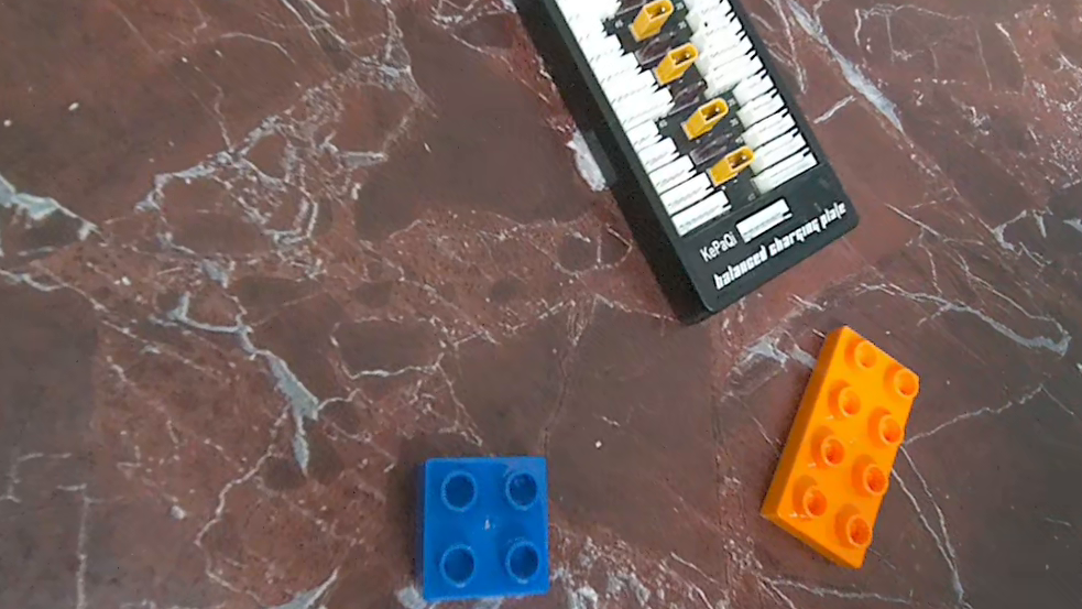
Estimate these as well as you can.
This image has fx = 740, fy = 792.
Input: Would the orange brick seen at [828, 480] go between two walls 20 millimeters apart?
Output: No.
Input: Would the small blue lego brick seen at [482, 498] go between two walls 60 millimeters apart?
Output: Yes.
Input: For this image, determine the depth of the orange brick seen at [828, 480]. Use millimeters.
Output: Approx. 225 millimeters.
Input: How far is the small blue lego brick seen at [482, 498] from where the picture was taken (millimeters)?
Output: Approx. 185 millimeters.
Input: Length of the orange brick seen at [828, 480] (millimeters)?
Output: Approx. 63 millimeters.
